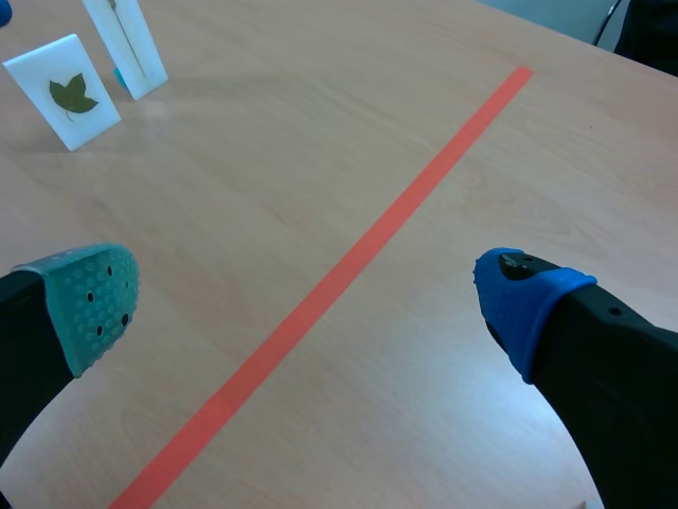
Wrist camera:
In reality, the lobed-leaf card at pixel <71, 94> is 6.0 centimeters wide.
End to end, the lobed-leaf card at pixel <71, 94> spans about 9.3 centimeters.
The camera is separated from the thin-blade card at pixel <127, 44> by 40.0 centimeters.
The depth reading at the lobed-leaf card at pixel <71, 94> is 37.3 centimeters.
